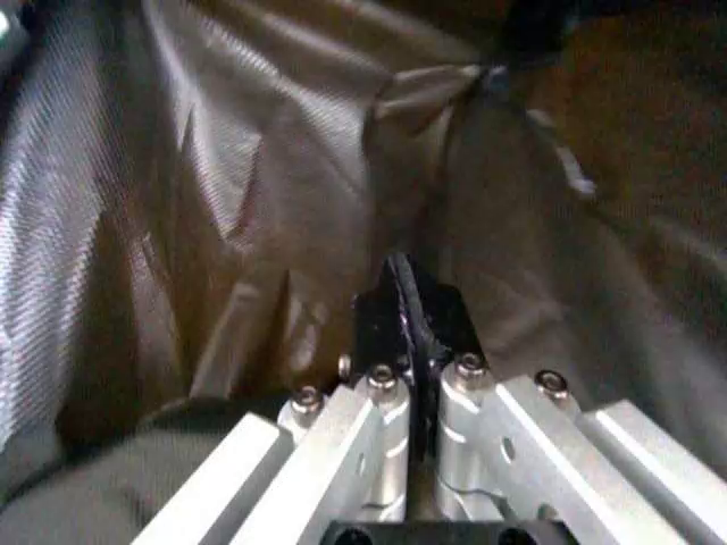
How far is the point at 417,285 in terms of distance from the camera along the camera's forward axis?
0.401ft

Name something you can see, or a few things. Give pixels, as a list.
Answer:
- garbage bag (227, 204)
